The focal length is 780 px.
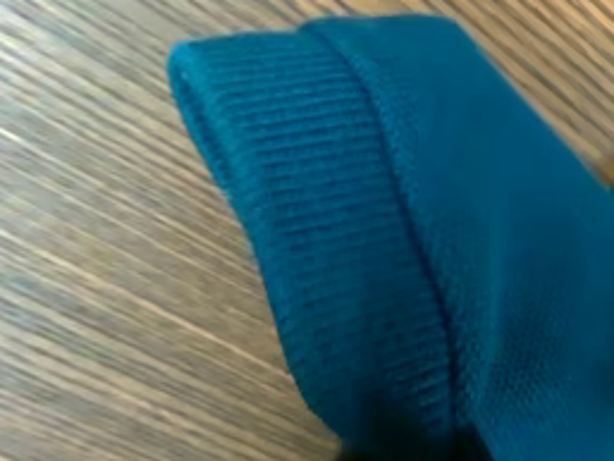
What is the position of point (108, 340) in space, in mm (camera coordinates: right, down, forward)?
(-33, 19, 142)

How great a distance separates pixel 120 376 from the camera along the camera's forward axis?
14.3cm

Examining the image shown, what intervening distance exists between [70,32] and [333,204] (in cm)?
5.7

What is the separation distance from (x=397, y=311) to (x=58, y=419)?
72mm

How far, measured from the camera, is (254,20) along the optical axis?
0.131 metres

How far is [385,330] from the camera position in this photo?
4.05 inches

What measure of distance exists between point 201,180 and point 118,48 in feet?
0.083

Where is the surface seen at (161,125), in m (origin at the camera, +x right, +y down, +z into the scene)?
(-0.024, -0.018, 0.134)

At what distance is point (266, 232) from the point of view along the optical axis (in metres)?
0.101

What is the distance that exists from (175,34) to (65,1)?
17mm

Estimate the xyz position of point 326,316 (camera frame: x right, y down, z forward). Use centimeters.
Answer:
(0.3, 1.1, 10.2)

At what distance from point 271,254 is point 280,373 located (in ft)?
0.169

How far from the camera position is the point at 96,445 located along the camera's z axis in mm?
146

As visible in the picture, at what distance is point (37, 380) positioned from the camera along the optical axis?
0.142m

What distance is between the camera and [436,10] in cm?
13.4

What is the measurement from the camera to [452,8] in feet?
0.439

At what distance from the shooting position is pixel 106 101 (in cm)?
13.2

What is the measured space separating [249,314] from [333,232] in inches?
1.82
